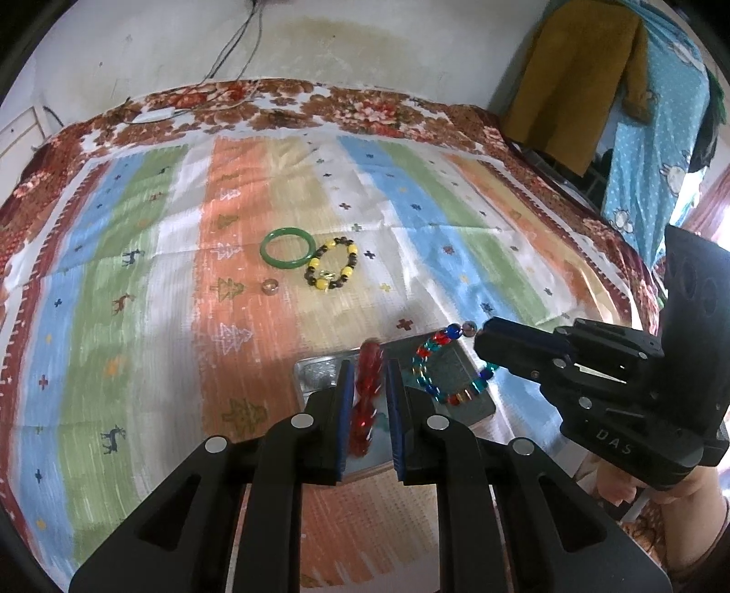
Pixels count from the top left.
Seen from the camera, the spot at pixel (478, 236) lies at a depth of 50.7 centimeters.
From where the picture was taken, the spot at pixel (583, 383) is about 9.6 centimeters away.
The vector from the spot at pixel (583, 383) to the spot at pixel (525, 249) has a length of 52.5 centimeters.
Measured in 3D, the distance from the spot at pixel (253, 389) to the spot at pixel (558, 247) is 72.9 centimeters.
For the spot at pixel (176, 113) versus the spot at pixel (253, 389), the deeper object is the spot at pixel (176, 113).
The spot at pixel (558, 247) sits 59.6 centimeters from the camera.
